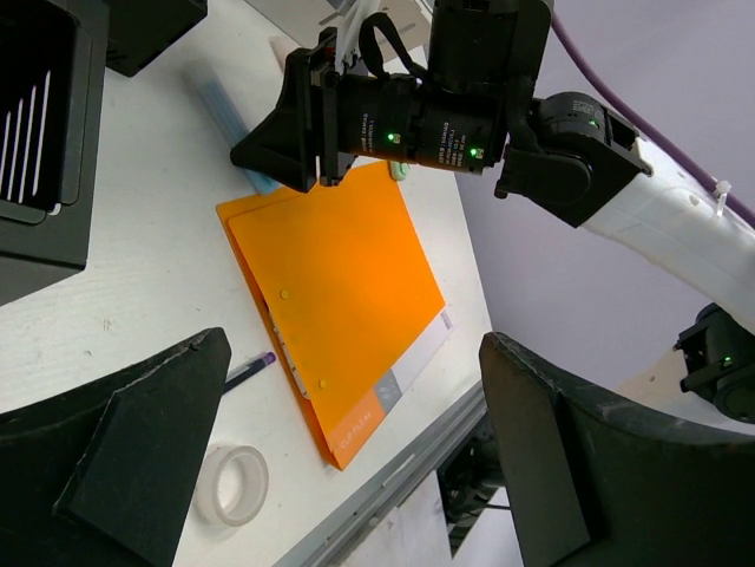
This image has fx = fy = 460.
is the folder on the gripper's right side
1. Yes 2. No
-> 2
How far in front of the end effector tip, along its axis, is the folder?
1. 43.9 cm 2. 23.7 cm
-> 2
